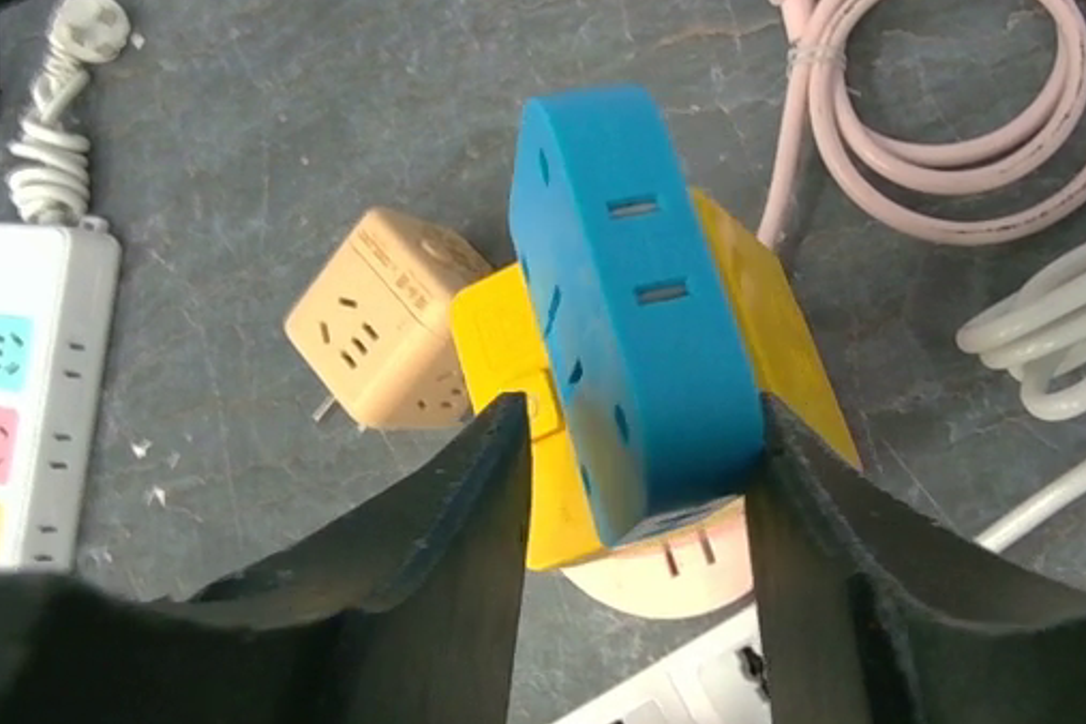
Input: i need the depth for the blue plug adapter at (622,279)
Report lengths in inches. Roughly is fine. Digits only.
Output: 5
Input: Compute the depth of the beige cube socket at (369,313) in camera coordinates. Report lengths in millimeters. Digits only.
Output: 310
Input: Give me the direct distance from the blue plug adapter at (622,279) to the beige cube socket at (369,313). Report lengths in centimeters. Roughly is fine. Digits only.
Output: 21
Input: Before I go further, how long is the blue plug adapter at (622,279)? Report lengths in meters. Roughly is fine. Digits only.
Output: 0.06
